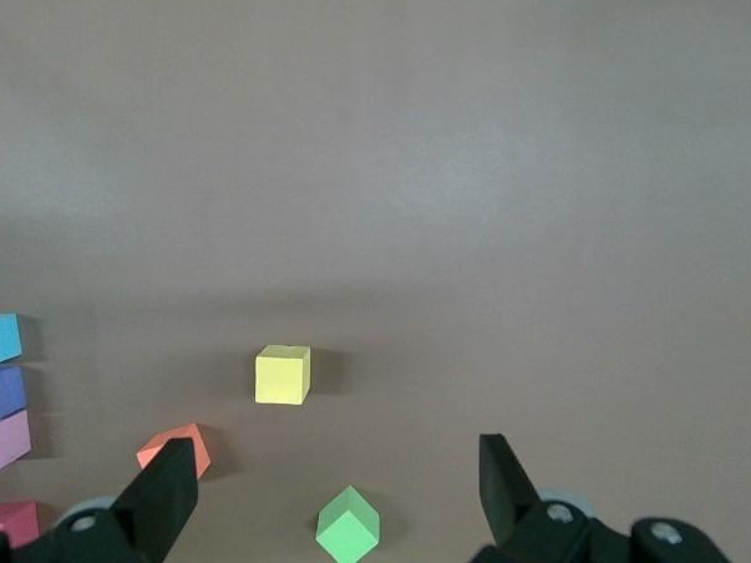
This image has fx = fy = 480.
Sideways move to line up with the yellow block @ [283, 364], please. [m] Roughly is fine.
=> Left: 0.09m
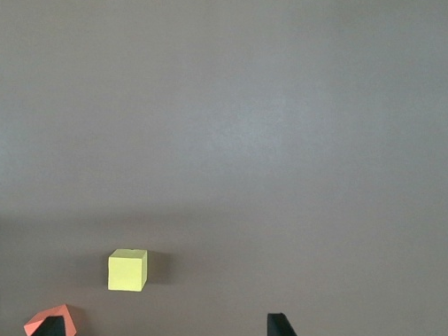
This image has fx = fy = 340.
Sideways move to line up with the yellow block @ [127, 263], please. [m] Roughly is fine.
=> Left: 0.09m
